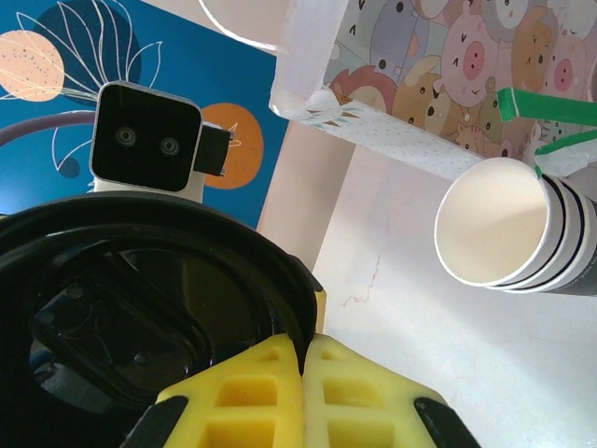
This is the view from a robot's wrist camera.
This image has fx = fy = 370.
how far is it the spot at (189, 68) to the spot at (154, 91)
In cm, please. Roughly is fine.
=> roughly 53 cm
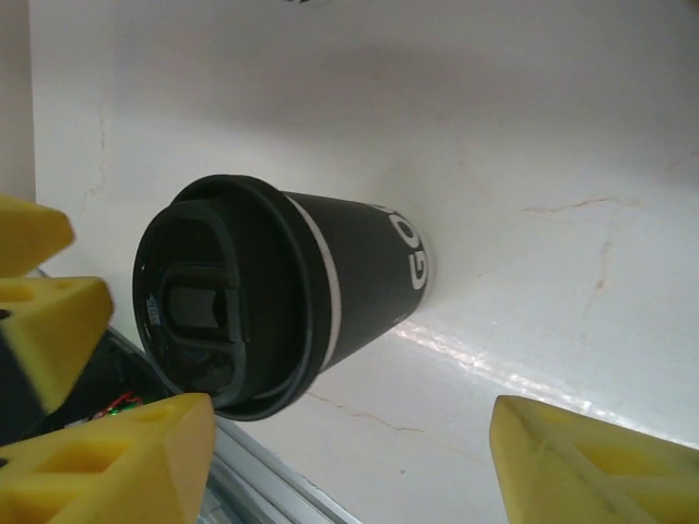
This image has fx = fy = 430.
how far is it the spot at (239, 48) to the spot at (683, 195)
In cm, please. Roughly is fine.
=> roughly 27 cm
